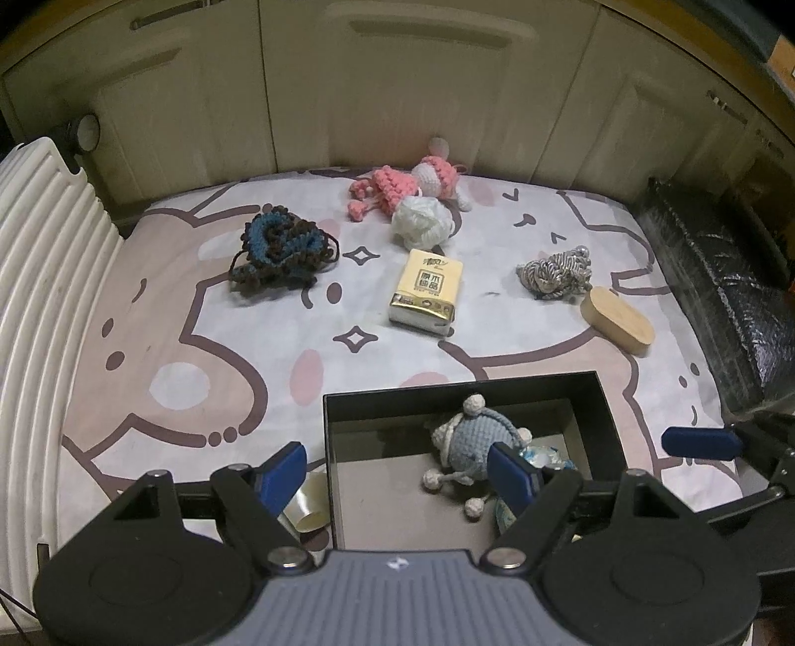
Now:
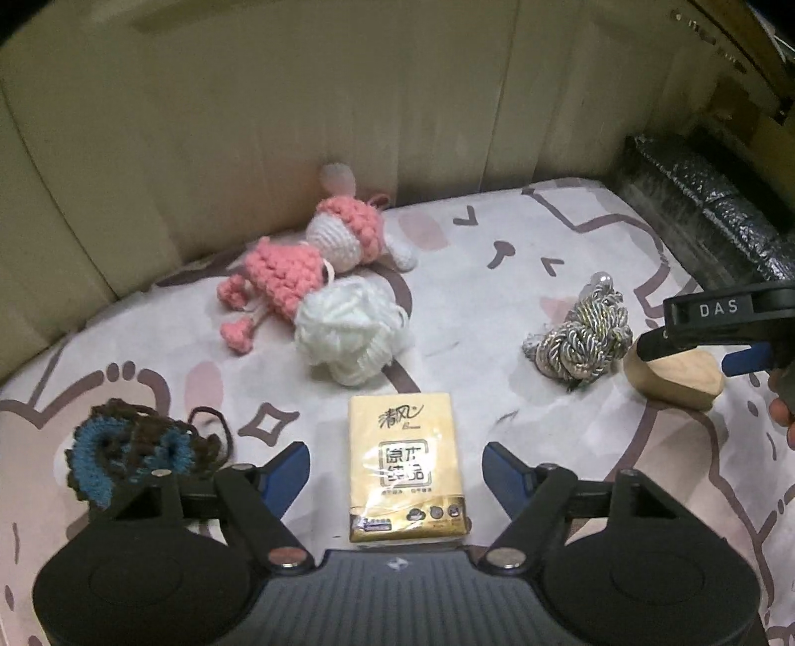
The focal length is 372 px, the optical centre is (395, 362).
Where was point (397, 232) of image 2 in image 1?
[465, 188]
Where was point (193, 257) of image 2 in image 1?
[337, 164]
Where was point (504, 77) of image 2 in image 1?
[558, 115]
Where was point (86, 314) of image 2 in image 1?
[251, 174]
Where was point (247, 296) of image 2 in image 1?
[367, 194]
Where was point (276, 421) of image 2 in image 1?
[366, 255]
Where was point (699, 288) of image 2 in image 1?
[670, 294]
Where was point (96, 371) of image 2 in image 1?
[254, 205]
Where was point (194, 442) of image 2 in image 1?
[324, 242]
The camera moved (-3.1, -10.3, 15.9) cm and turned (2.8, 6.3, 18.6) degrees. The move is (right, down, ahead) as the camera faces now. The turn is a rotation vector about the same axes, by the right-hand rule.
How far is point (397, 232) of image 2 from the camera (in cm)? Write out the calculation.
Match in image 1: (465, 188)
Lens distortion: too large to triangulate
Depth by eye ≈ 28.0 cm
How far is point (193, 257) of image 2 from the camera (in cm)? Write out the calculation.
Match in image 1: (337, 164)
Lens distortion: too large to triangulate
Depth by eye ≈ 25.3 cm
